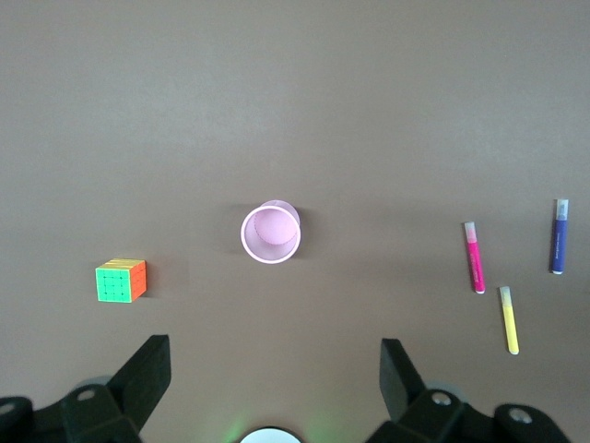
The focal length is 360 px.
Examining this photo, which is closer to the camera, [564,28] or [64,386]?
[564,28]

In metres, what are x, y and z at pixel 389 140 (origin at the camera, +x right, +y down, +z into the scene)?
(0.154, -0.142, 0.598)

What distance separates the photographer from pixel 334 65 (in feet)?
1.90

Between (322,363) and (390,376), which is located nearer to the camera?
(390,376)

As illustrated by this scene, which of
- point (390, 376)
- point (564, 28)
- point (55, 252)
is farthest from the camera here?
point (55, 252)

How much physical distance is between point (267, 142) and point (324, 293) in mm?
286

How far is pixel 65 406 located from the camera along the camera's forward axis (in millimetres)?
101

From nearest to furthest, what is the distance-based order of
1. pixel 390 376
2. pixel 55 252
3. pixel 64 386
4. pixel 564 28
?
pixel 390 376, pixel 564 28, pixel 55 252, pixel 64 386

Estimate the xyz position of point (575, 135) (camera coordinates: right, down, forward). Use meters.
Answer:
(0.458, -0.148, 0.583)

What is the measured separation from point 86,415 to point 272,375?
0.64 meters

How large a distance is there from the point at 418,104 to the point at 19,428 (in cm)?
61.5

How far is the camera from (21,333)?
0.69 metres

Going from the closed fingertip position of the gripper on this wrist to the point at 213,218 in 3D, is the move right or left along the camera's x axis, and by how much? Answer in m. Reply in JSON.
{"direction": "left", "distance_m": 0.139}

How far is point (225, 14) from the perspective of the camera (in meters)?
0.57

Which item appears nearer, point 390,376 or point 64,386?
point 390,376

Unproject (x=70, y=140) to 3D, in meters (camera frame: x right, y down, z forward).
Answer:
(-0.397, -0.148, 0.619)

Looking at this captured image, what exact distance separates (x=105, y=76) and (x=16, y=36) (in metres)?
0.16

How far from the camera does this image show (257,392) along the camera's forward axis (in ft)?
2.28

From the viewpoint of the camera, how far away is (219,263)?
651 millimetres

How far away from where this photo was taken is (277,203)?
608mm

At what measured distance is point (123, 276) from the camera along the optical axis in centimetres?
60.1

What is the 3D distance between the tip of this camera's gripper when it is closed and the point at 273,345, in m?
0.54

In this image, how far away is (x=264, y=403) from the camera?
700 millimetres

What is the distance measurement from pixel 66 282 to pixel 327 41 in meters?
0.64

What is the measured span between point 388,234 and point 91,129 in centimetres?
54.8

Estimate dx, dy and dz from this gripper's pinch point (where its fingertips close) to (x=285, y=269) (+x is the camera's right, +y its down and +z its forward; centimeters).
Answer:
(-1.1, 1.6, 48.3)

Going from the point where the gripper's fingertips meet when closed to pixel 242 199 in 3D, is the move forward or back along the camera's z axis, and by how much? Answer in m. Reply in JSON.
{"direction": "forward", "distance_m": 0.463}
